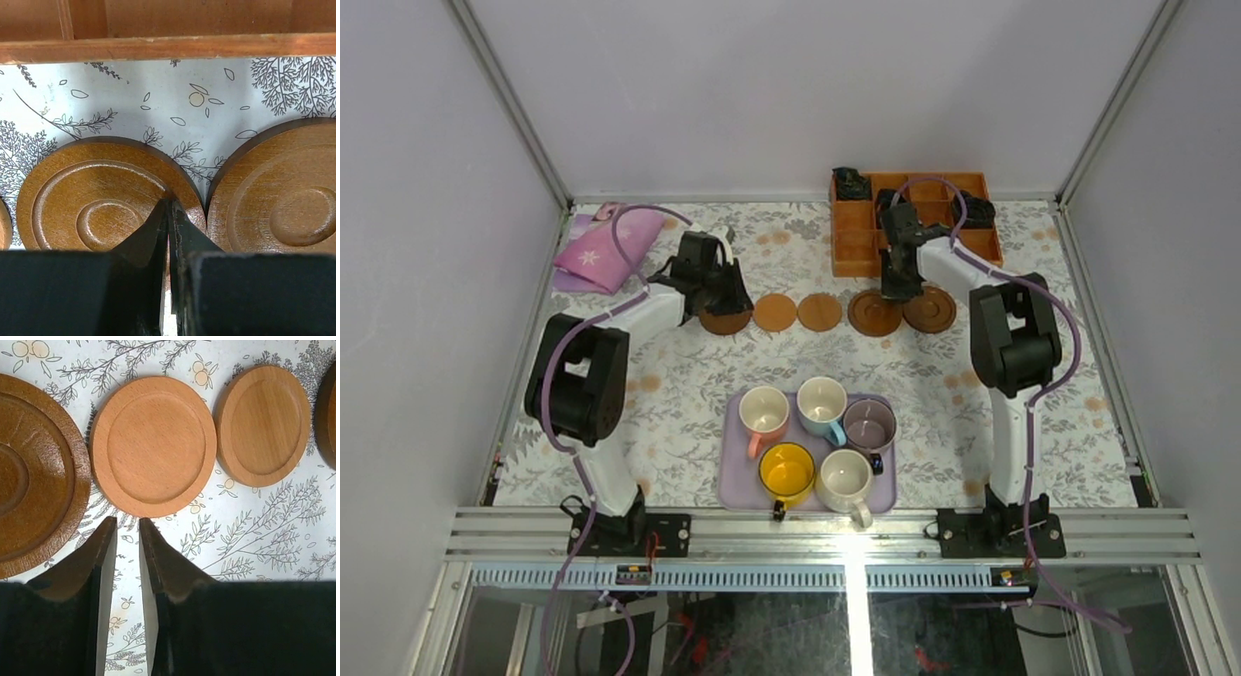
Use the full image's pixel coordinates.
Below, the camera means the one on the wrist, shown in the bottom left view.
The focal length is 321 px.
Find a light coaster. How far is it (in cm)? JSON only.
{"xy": [153, 446], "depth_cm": 20.2}
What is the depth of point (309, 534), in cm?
28.4
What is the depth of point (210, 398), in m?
0.219
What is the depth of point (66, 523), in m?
0.183
